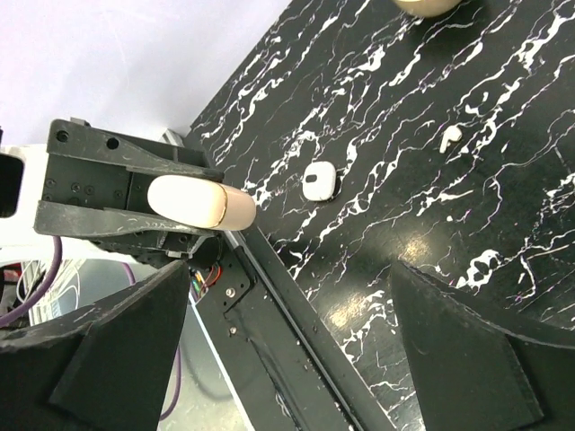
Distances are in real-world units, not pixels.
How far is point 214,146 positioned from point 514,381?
2.047 ft

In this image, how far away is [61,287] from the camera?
798 mm

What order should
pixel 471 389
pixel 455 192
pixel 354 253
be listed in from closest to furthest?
pixel 471 389, pixel 455 192, pixel 354 253

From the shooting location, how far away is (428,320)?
105 mm

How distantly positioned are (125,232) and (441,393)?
7.27 inches

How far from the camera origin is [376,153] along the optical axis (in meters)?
0.461

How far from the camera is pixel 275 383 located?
0.455 metres

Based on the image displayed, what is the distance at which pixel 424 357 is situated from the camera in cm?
10.9

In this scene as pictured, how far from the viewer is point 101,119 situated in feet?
2.121

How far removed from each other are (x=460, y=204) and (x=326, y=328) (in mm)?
219

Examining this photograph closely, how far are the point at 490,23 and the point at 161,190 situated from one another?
453 mm

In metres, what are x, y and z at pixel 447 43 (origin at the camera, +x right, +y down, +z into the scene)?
(0.201, -0.225, 0.446)

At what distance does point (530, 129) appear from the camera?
0.371 meters

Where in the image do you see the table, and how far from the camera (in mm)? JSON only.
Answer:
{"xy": [504, 82], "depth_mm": 397}

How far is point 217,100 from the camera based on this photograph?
66.5 cm

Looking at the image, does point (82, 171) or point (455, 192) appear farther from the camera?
point (455, 192)

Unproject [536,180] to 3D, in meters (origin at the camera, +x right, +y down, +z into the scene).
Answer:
(0.252, -0.040, 0.357)

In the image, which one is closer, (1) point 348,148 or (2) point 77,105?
(1) point 348,148
